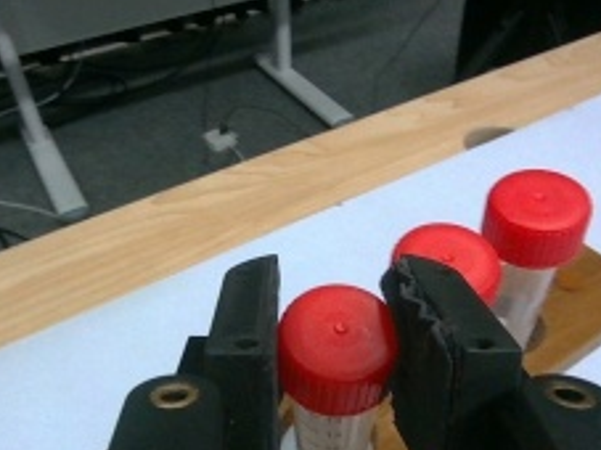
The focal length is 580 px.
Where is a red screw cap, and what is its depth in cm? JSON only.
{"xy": [334, 324], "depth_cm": 8.9}
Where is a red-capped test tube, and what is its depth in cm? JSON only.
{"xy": [446, 242], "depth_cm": 9.6}
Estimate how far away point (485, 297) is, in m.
0.093
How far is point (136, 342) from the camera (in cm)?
26.7
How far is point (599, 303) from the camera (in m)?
0.161
